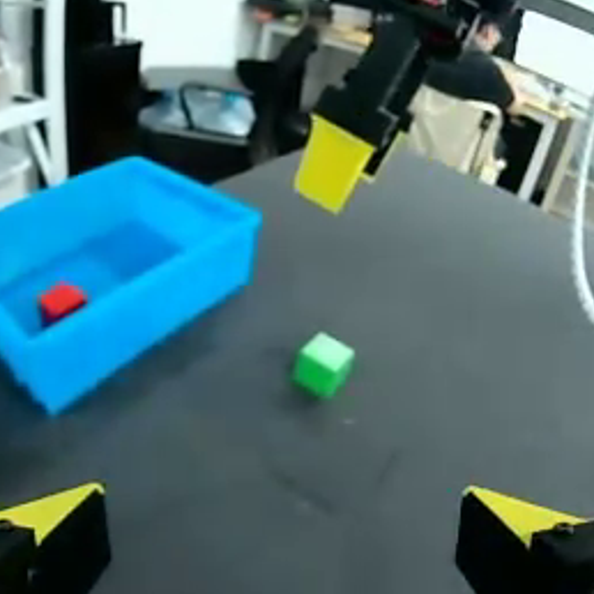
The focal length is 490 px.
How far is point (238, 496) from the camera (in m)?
0.281
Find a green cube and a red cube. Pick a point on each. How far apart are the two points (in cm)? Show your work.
Green cube: at (321, 371), depth ~ 34.4 cm
Red cube: at (65, 298), depth ~ 34.5 cm
Offset in the image plane ~ 20.0 cm
Depth offset = 34.5 - 34.4 = 0.1 cm
Total distance = sqrt(offset in the image plane**2 + depth offset**2) = sqrt(20.0**2 + 0.1**2) = 20.0 cm
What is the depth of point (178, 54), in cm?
211.3
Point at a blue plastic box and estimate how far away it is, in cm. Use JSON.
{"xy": [157, 247], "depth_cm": 46.5}
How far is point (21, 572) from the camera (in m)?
0.067
